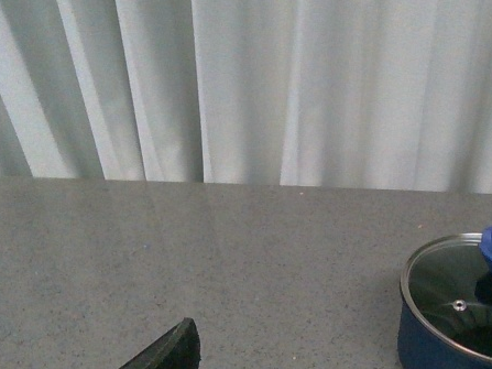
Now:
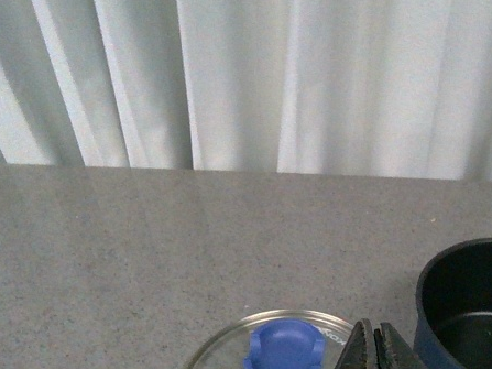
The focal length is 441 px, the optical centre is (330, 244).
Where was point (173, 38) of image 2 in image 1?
[188, 66]
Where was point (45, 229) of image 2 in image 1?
[74, 235]
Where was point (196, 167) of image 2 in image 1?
[206, 181]
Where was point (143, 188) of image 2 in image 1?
[159, 199]
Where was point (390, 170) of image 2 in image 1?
[381, 183]
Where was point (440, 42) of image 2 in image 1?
[424, 70]
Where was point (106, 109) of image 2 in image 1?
[126, 128]
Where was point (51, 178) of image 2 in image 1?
[75, 191]
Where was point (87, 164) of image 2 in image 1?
[107, 178]
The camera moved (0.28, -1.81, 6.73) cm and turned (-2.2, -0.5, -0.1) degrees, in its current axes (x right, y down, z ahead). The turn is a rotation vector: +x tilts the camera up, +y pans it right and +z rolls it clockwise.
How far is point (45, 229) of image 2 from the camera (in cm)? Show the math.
Same point in image 1: (74, 235)
Lens distortion: small
Without the rotation = (74, 235) rotated by (2.2, 0.5, 0.1) degrees = (79, 218)
Shift in x = 79 - 45 = 34 px
Pixels from centre = 79 - 330 = -251 px
Depth = (focal length · move right - pixels from centre · move ahead) / shift = (441 · 0.28 - (-251) · 6.73) / 34 = (123.48 - (-1689.23)) / 34 = 1812.71 / 34 = 53.3 cm
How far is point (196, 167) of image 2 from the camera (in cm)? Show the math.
Same point in image 1: (206, 181)
Lens distortion: small
Without the rotation = (206, 181) rotated by (2.2, 0.5, 0.1) degrees = (210, 164)
Shift in x = 210 - 196 = 14 px
Pixels from centre = 210 - 330 = -120 px
Depth = (focal length · move right - pixels from centre · move ahead) / shift = (441 · 0.28 - (-120) · 6.73) / 14 = (123.48 - (-807.6)) / 14 = 931.08 / 14 = 66.5 cm
